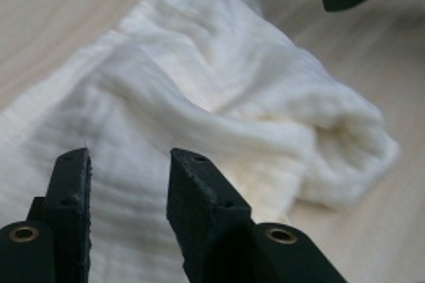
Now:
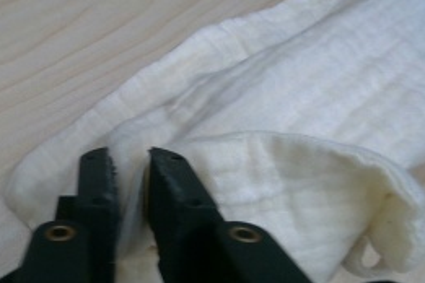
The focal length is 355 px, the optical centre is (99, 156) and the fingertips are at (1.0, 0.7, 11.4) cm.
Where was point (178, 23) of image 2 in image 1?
[66, 45]
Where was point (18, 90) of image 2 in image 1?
out of view
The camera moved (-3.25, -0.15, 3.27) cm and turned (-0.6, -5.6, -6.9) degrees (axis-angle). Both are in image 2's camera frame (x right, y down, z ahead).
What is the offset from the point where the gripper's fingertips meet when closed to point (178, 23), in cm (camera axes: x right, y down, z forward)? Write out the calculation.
Same point in image 1: (66, 45)
Lens distortion: small
Corrected for the turn = (66, 45) rotated by (0.6, 5.6, 6.9) degrees = (114, 40)
Parallax in x = 114 - 178 = -64 px
Pixels from centre = 114 - 99 = 15 px
Depth = (focal length * move right - pixels from centre * move ahead) / parallax = (355 * (-3.25) - 15 * 3.27) / (-64) = (-1153.75 - 49.05) / (-64) = -1202.8 / (-64) = 18.8 cm
Right of the camera = (x - centre x) * depth / focal length = (178 - 99) * 18.8 / 355 = 4.2 cm
Down from the camera = (y - centre y) * depth / focal length = (23 - 156) * 18.8 / 355 = -7.0 cm
Offset = (right, down, depth) - fingertips = (4.2, -7.0, 18.8) - (1.0, 0.7, 11.4) = (3.2, -7.7, 7.4) cm
Between the fingers? no
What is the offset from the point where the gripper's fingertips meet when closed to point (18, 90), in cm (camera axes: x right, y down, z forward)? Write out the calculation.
Same point in image 1: out of view, so can't triangulate
Depth by eye ~ 16.2 cm
Right of the camera = (x - centre x) * depth / focal length = (18 - 99) * 16.2 / 355 = -3.7 cm
Down from the camera = (y - centre y) * depth / focal length = (90 - 156) * 16.2 / 355 = -3.0 cm
Offset = (right, down, depth) - fingertips = (-3.7, -3.0, 16.2) - (1.0, 0.7, 11.4) = (-4.7, -3.7, 4.8) cm
Between the fingers? no
